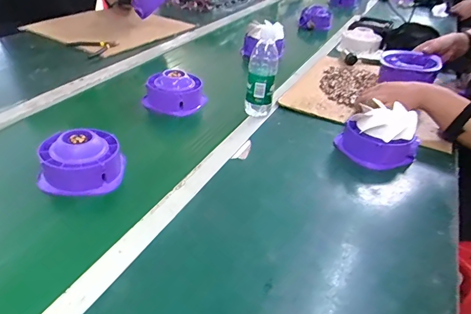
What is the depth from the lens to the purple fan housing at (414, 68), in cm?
90.2
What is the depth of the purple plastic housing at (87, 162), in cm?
62.9
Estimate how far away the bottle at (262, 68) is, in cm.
79.3
